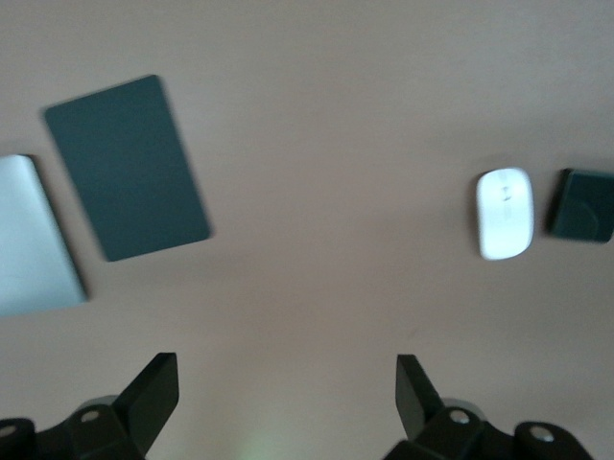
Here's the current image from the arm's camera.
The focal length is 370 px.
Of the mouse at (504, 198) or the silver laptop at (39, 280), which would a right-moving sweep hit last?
the mouse

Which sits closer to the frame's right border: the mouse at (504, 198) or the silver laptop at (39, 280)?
the mouse

